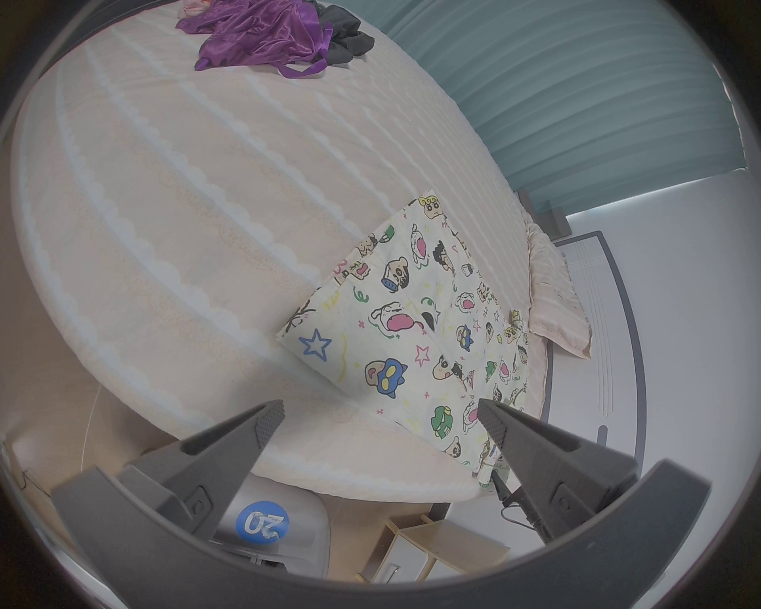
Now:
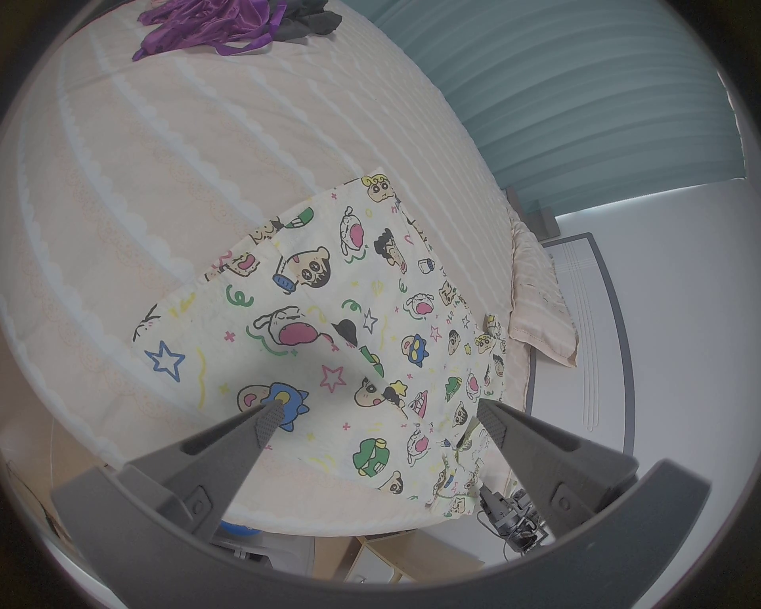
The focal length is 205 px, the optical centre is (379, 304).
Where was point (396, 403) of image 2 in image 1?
[459, 377]
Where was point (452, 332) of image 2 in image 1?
[488, 324]
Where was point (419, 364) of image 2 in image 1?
[467, 349]
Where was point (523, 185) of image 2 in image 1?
[534, 186]
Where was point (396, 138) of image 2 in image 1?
[433, 159]
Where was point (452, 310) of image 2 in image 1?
[486, 306]
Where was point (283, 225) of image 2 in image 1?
[377, 240]
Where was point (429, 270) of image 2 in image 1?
[470, 273]
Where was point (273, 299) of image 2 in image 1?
[381, 297]
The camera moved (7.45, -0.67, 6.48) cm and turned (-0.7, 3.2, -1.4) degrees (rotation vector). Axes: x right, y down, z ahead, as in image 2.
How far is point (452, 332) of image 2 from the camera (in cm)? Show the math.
Same point in image 1: (488, 324)
Lens distortion: too large to triangulate
Depth by eye: about 33.9 cm
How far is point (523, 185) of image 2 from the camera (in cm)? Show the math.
Same point in image 1: (534, 186)
Lens distortion: too large to triangulate
Depth by eye: about 118.5 cm
